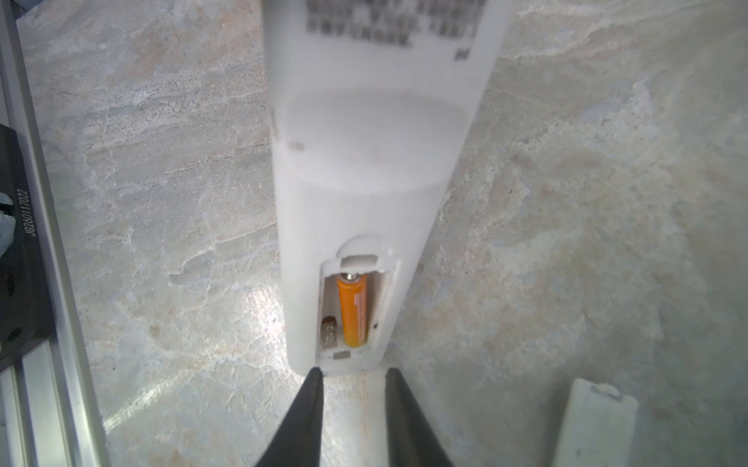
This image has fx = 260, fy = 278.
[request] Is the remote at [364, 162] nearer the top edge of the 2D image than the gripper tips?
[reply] Yes.
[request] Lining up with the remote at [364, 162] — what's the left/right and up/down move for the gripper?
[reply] Right by 0.3 centimeters, up by 7.4 centimeters.
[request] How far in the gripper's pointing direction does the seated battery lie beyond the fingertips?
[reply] 1.4 centimeters.
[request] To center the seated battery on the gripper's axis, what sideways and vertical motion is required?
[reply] Right by 0.1 centimeters, up by 1.9 centimeters.
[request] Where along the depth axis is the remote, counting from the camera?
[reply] 6.1 centimeters.
